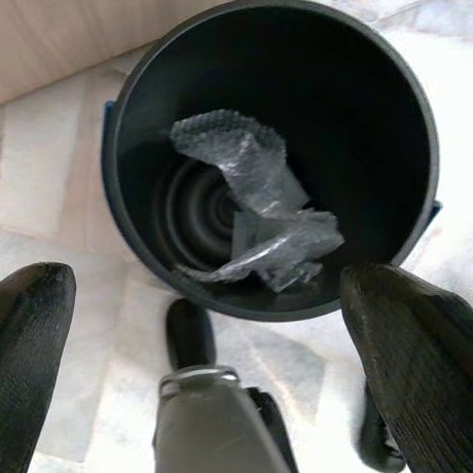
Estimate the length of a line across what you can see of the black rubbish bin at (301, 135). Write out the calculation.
Physical size ≈ 28.6 cm
Edges: (136, 255), (403, 62)
Apparent size = √((403 − 136)² + (255 − 62)²) = 329 px
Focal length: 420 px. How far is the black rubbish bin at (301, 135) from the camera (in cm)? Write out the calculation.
Distance = focal length × physical size / apparent size = 420 × 28.6 / 329 = 36.5 cm
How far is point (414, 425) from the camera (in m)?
0.073
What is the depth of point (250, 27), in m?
0.389
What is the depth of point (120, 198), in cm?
36.8
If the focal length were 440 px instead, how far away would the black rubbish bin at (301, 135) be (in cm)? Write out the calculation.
Distance = focal length × physical size / apparent size = 440 × 28.6 / 329 = 38.2 cm
